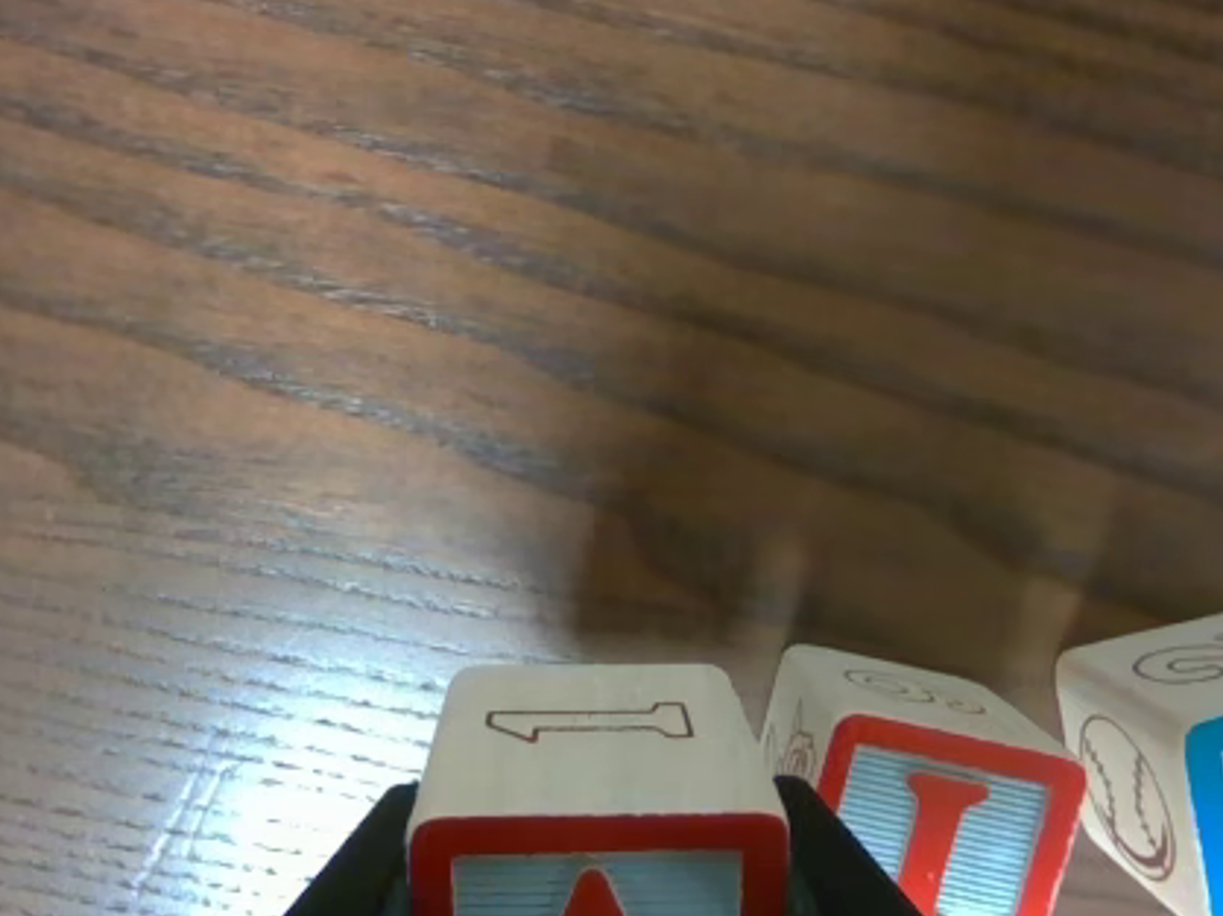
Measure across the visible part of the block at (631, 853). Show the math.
Real span: about 3.0 cm
Edges: (411, 853), (785, 853)
Apparent span = 785 - 411 = 374 px
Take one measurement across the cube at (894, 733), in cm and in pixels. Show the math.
Real span: about 4.0 cm
Edges: (808, 647), (1054, 893)
Apparent span = sqrt((1054 - 808)^2 + (893 - 647)^2) = 348 px
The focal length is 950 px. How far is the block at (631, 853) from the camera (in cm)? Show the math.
Depth = focal length * real span / apparent span = 950 * 3.0 / 374 = 7.6 cm
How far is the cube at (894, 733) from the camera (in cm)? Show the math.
Depth = focal length * real span / apparent span = 950 * 4.0 / 348 = 10.9 cm
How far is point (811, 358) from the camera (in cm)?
13.0
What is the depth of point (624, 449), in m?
0.132
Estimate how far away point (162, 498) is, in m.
0.134
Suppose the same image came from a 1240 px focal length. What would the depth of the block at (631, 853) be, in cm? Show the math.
Depth = focal length * real span / apparent span = 1240 * 3.0 / 374 = 9.9 cm
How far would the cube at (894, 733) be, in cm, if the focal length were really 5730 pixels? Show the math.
Depth = focal length * real span / apparent span = 5730 * 4.0 / 348 = 65.9 cm
